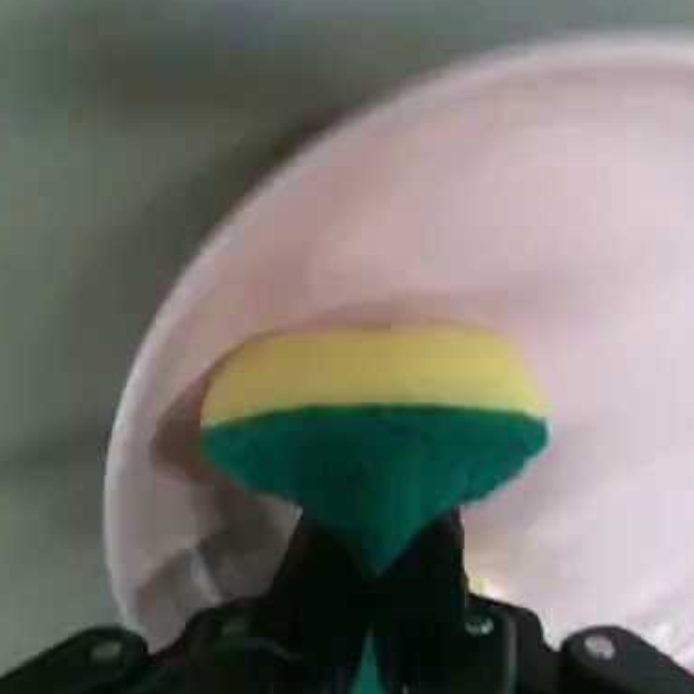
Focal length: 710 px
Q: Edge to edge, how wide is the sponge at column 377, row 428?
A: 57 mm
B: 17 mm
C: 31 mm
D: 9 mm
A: A
